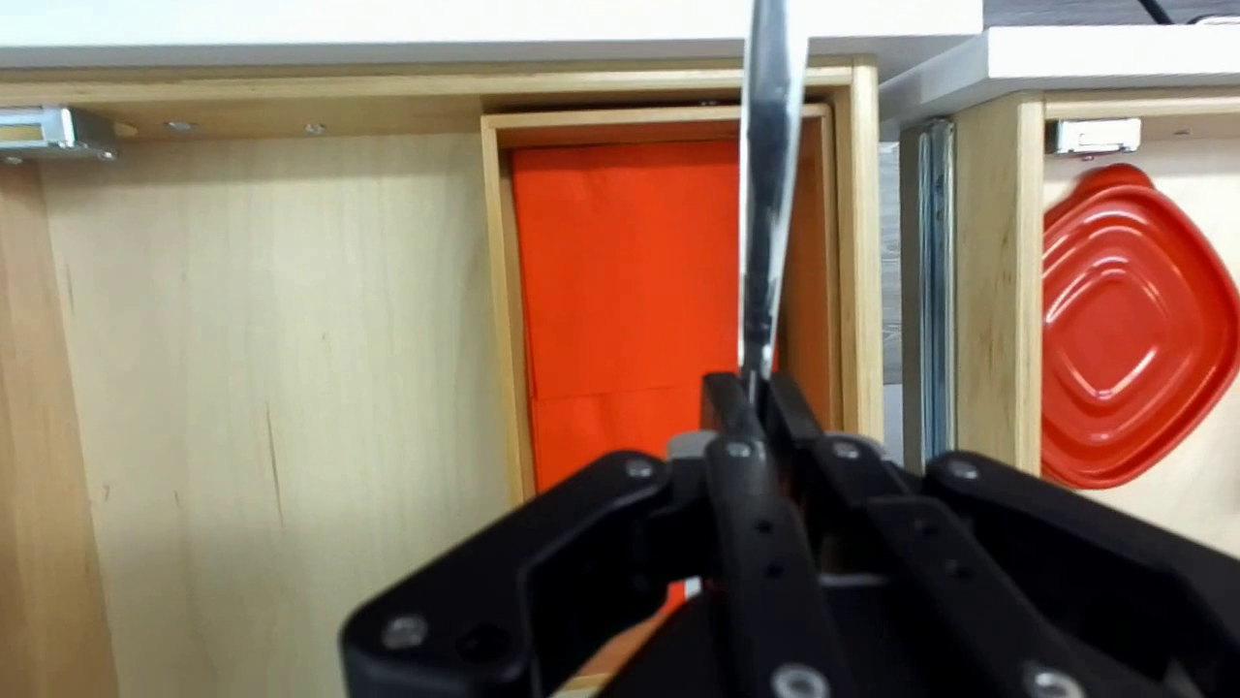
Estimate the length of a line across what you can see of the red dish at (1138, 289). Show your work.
Real span ≈ 17.4 cm
Edge pixels: (1140, 474), (1142, 172)
Span in pixels = √((1142 − 1140)² + (474 − 172)²) = 302 px
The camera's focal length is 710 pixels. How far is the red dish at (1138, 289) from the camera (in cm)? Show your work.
Distance = focal length × real span / span in pixels = 710 × 17.4 / 302 = 40.9 cm
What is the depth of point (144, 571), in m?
0.35
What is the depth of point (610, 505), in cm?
11.0
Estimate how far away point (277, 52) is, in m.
0.25
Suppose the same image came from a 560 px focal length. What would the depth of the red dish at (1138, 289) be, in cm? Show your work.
Distance = focal length × real span / span in pixels = 560 × 17.4 / 302 = 32.3 cm
